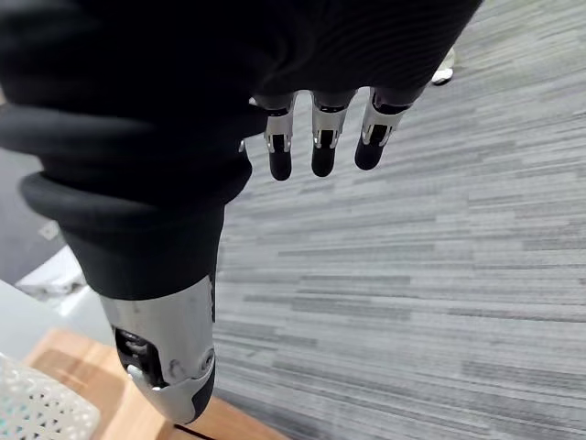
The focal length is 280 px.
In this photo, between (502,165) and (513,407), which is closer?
(513,407)

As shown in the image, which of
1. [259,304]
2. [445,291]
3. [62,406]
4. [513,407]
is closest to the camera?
[62,406]

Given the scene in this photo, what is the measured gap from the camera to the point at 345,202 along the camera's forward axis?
1161 mm

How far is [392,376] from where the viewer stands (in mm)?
640

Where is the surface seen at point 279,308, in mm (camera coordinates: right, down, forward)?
(-20, 258, 920)

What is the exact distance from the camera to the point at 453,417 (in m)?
0.54

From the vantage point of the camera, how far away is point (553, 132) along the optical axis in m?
0.92

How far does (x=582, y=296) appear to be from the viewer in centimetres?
58.0

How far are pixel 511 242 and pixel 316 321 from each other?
569 millimetres

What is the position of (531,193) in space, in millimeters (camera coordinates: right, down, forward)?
(720, -108, 807)

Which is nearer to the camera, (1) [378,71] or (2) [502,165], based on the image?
(1) [378,71]

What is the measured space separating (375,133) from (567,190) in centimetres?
96.6

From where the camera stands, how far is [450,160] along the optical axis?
1051 millimetres

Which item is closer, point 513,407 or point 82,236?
point 82,236

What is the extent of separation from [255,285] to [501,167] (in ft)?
3.09

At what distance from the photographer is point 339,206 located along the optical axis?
1154 millimetres

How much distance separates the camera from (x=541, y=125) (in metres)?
0.97

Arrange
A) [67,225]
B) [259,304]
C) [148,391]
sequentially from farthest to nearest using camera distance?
1. [259,304]
2. [148,391]
3. [67,225]

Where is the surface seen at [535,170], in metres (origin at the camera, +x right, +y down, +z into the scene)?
(0.778, -0.189, 0.857)

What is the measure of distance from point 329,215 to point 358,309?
45.3 cm

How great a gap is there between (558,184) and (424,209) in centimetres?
35.7

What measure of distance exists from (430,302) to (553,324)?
236 mm

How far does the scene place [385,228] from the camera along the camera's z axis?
3.150ft
